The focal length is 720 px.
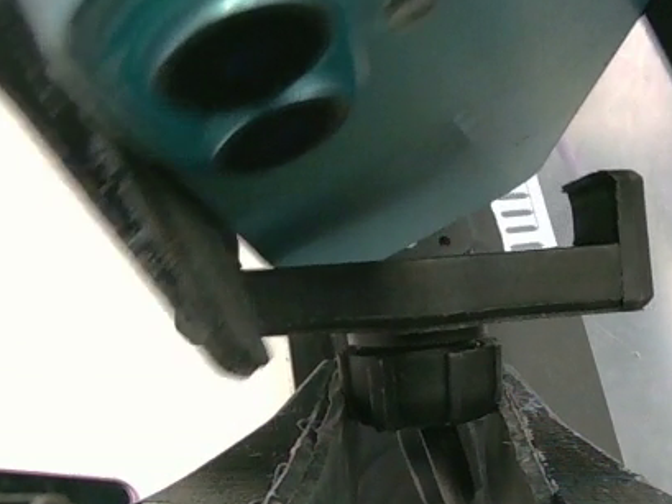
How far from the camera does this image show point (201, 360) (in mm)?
353

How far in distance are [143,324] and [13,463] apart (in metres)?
0.083

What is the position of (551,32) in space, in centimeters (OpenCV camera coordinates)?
(2.7, -2.8, 8.8)

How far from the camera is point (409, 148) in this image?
0.099 metres

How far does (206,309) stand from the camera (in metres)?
0.086

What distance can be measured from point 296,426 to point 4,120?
0.370 metres

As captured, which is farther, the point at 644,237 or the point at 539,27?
the point at 644,237

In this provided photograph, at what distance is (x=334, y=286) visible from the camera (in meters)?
0.113

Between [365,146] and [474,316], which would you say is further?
[474,316]

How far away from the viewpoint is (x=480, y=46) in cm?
8.3

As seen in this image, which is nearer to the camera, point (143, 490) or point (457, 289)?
point (457, 289)

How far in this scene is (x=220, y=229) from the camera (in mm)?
90

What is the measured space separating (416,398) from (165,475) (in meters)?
0.242

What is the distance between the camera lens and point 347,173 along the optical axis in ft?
0.317

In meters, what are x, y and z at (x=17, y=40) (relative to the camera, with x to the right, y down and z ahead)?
(-0.030, -0.020, 0.075)

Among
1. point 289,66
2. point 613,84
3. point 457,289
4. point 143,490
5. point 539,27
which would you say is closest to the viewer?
point 289,66

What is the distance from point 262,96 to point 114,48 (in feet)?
0.045

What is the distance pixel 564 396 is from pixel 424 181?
26.3cm

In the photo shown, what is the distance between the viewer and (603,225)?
0.115 meters

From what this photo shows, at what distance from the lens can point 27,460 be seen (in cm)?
33.4

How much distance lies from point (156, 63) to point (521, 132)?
2.77 inches

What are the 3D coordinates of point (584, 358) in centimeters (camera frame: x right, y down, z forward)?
(12.7, 5.5, 35.0)

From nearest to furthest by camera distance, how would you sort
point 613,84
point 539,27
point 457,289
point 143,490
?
1. point 539,27
2. point 457,289
3. point 143,490
4. point 613,84
